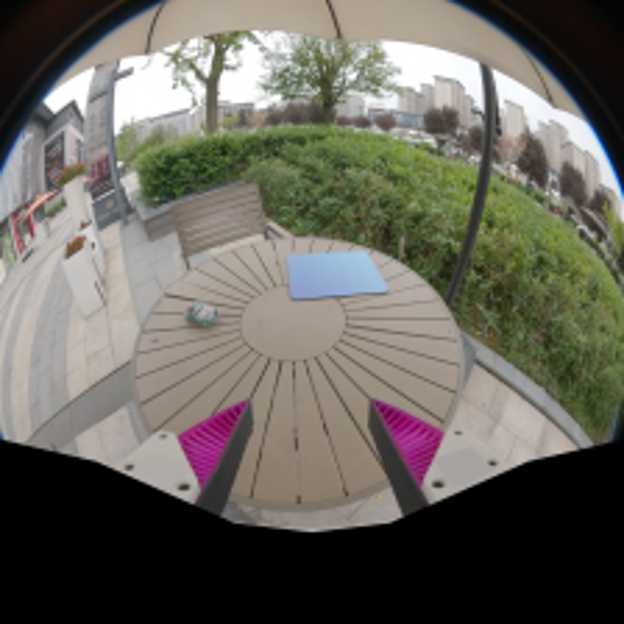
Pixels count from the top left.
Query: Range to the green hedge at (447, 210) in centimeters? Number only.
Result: 143.1
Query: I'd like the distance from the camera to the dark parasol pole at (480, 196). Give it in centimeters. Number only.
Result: 67.9
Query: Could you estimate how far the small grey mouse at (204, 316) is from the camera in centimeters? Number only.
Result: 53.7
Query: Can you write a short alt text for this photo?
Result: A two-fingered gripper hovers over a round outdoor table beside leafy greenery.
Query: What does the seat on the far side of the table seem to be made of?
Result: It seems to be made of wooden or wood-look slats.
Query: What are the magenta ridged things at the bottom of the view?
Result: The gripper's finger pads
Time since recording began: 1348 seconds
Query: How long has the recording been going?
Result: 1348 seconds
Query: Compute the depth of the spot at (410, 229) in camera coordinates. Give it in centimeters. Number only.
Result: 172.5
